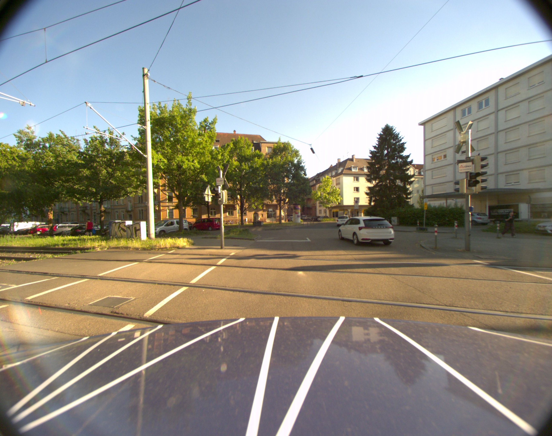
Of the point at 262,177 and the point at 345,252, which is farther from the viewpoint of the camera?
the point at 262,177

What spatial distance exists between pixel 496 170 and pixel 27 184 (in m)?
57.5

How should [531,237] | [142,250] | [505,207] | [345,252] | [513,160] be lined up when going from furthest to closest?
[513,160]
[505,207]
[531,237]
[142,250]
[345,252]

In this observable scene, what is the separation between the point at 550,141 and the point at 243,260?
37.8m

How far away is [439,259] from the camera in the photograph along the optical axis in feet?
23.4

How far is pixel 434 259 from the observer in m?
7.07

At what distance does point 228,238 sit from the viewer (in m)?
14.4

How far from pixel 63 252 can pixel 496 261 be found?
65.9 feet

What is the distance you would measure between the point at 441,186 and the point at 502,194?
341 inches

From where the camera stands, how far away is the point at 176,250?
9.52 metres

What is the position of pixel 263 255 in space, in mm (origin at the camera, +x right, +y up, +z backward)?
(-590, -1510, -8368)

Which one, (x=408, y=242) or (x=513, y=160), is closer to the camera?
(x=408, y=242)

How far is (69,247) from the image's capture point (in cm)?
1156

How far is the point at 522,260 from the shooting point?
6.60 metres

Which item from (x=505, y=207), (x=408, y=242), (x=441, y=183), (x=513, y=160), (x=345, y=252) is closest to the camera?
(x=345, y=252)

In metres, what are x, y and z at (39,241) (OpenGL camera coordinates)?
(-18.11, -1.66, -14.78)

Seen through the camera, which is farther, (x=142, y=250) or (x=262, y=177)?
(x=262, y=177)

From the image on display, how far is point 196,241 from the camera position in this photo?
1403 cm

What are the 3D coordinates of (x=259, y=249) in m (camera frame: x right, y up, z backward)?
(-0.89, -1.52, -10.02)

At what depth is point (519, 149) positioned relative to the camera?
2501 centimetres

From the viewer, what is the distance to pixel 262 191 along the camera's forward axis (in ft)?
101

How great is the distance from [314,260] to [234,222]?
39349 mm

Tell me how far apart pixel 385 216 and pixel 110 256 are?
2861cm
